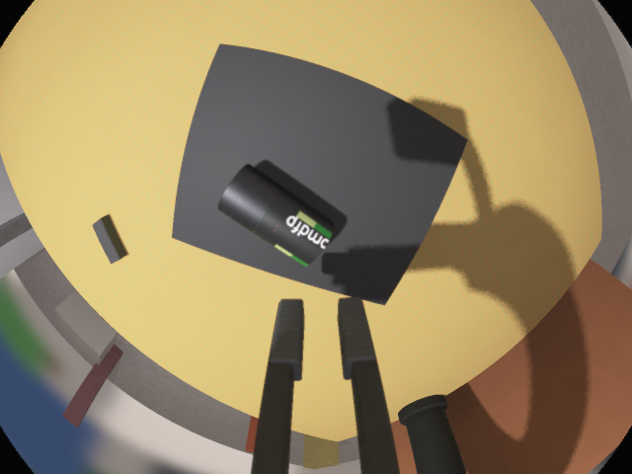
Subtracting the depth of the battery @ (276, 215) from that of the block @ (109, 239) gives 6.0cm.
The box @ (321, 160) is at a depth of 11.0cm.
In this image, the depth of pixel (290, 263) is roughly 13.2cm.
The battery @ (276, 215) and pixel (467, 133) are 15.6cm apart.
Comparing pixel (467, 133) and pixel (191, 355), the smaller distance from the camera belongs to pixel (467, 133).
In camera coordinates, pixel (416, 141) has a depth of 10.5cm.
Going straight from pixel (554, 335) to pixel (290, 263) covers 52.4cm.
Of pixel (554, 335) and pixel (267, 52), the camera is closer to pixel (267, 52).
